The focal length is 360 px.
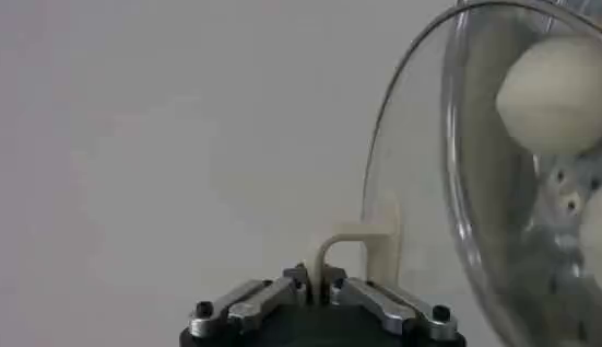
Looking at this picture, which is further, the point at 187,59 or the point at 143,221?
the point at 143,221

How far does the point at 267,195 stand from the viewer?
1.604 feet

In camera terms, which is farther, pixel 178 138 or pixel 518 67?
pixel 178 138

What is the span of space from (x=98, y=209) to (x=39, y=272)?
13.9 centimetres

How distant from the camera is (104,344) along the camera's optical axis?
0.54 meters

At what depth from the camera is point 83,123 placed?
1.451ft

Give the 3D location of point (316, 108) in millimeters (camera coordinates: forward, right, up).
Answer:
(455, 19, 81)

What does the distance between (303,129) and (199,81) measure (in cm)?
13.9

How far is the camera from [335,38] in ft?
1.40

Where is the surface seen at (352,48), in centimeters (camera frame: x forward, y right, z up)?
(43.3, 6.1, 14.8)

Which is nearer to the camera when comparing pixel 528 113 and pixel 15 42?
pixel 528 113

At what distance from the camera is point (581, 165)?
232 millimetres

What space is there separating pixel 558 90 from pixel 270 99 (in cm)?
30.2

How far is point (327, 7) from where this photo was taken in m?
0.41

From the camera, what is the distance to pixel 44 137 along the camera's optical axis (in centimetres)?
44.7

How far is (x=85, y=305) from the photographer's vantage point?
1.698 feet

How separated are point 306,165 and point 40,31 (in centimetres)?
35.0

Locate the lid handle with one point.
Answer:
(368, 236)
